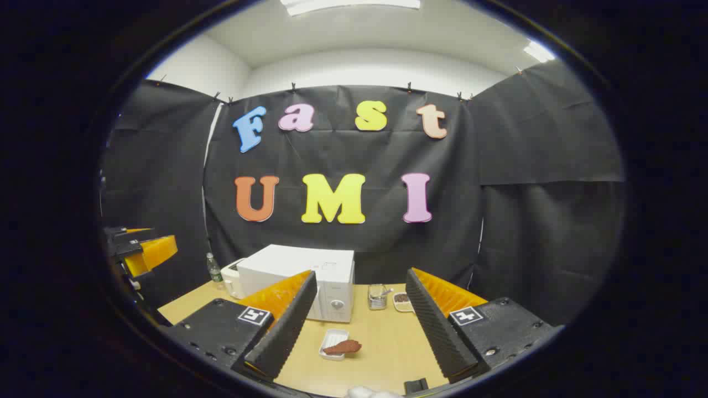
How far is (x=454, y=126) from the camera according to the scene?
91.4 cm

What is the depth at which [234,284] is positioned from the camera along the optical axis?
51.8 cm

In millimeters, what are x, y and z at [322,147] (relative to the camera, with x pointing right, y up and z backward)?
(-208, 377, -988)

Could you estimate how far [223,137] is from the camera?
2.942 feet

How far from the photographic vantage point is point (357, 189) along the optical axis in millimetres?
1006

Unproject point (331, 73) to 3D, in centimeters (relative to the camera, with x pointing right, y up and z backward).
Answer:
(-19.4, 108.9, -94.6)

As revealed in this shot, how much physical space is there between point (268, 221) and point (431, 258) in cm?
101.5

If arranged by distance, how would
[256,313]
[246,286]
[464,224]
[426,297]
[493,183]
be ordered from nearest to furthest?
[256,313], [426,297], [246,286], [493,183], [464,224]

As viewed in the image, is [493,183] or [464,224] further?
[464,224]

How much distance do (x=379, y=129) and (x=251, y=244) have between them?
1.136 metres

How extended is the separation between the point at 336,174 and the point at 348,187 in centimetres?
11.2

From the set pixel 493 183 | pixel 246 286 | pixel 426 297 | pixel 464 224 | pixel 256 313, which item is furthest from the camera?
pixel 464 224

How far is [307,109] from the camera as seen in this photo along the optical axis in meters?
0.950

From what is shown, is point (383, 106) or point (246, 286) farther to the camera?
point (383, 106)

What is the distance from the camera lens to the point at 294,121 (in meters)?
0.961

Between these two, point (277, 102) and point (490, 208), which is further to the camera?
point (277, 102)

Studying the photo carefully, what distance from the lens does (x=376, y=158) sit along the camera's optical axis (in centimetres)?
99.3

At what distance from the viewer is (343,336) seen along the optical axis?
43.0 centimetres

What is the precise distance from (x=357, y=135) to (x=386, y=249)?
770mm

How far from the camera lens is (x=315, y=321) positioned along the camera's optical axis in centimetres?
53.7

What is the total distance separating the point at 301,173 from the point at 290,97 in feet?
2.120

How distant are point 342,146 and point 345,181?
0.241m

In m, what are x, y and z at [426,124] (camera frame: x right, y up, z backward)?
(0.432, 0.561, -0.939)
